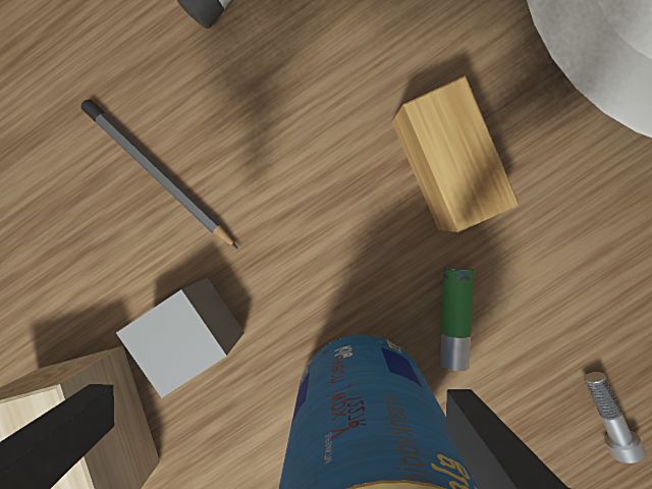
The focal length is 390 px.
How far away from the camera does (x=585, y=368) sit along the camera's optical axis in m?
0.206

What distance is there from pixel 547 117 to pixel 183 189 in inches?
7.35

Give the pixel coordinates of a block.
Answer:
(453, 157)

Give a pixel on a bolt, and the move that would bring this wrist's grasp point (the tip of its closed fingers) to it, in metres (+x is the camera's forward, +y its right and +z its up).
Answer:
[613,421], offset (0.098, 0.154, -0.047)

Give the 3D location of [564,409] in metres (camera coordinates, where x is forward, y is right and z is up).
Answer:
(0.208, 0.126, -0.087)

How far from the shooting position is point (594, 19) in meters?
0.188

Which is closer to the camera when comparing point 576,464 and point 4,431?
point 4,431

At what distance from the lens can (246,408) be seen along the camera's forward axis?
211 millimetres

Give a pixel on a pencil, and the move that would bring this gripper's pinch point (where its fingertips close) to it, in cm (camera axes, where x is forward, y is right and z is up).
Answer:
(155, 170), offset (9.9, -7.4, 7.7)

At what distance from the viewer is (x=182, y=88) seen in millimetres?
200

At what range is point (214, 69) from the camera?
199 mm

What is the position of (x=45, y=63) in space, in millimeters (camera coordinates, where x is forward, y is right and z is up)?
(201, -143, 92)

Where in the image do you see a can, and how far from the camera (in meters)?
(369, 424), 0.115 meters

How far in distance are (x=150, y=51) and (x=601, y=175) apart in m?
0.237

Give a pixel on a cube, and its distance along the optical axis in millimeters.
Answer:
(181, 336), 173 millimeters

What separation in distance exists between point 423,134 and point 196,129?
114 mm

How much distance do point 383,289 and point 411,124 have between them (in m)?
0.084

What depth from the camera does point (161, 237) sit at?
0.206 metres

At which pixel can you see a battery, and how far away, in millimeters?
(456,318), 192 millimeters

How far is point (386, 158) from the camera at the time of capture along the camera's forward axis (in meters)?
0.201

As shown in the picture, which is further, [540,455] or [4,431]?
[540,455]

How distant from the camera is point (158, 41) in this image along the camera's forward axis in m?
0.199
